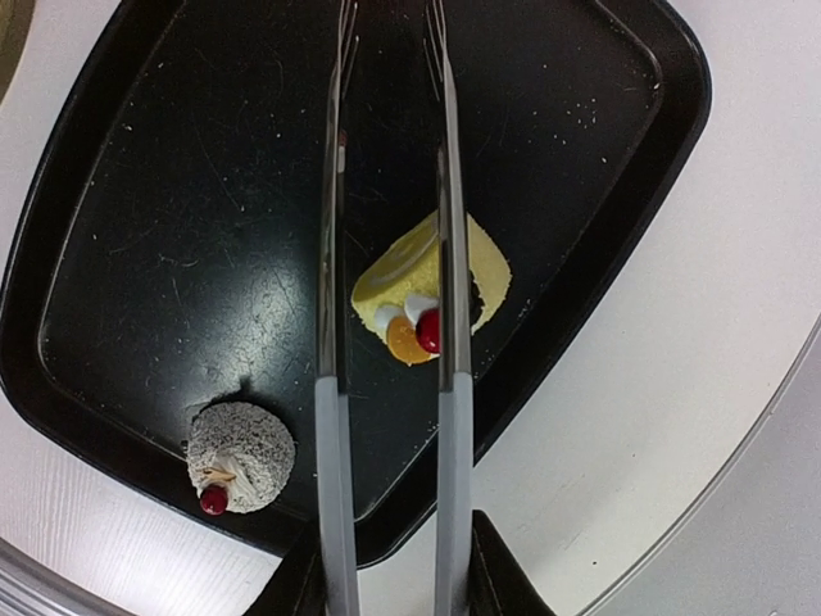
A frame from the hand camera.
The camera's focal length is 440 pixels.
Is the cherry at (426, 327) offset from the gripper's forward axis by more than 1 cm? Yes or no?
Yes.
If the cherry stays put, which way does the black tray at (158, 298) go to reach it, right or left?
Right.
